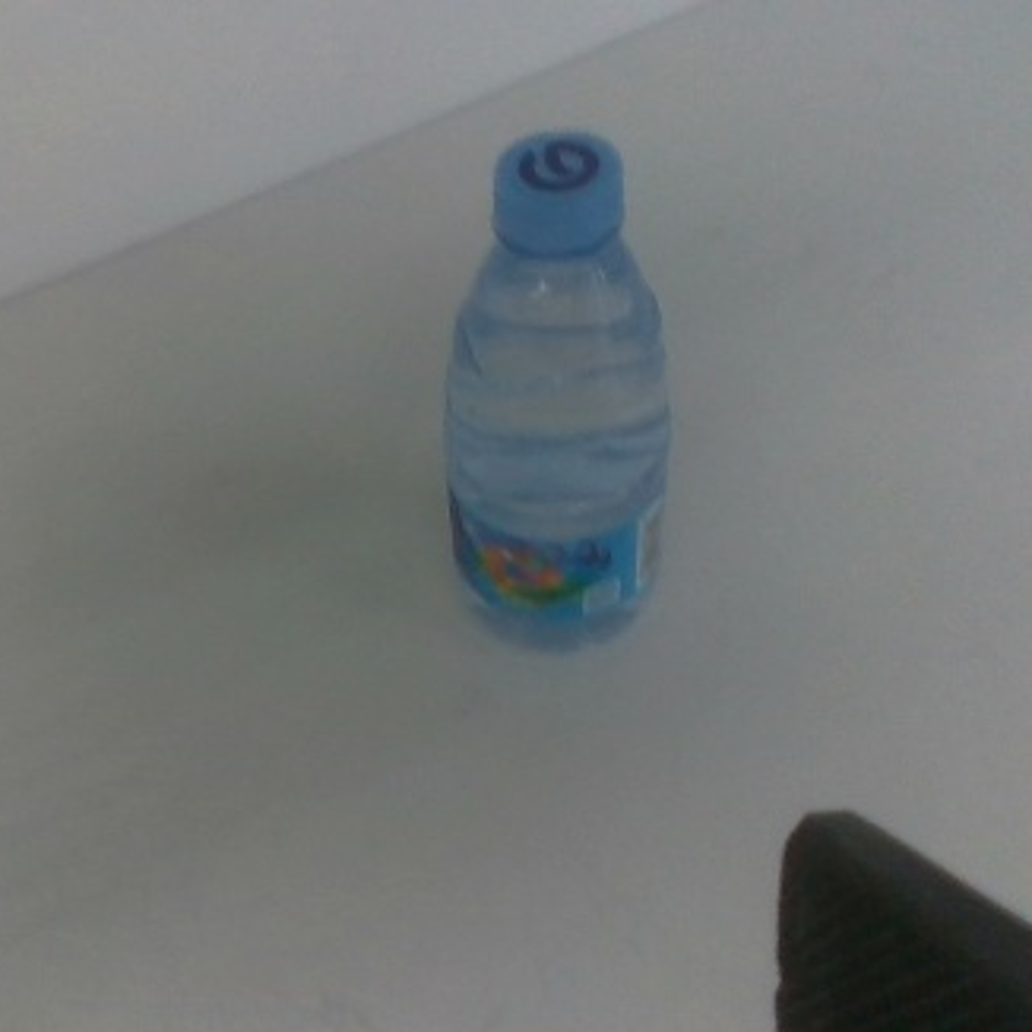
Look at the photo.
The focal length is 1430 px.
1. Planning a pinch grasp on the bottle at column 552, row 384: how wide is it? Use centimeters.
6.0
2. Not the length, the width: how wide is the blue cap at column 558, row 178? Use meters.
0.031
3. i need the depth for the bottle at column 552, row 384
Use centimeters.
38.4
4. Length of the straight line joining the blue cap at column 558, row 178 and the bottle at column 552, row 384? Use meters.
0.055
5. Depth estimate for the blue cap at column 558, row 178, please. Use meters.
0.356
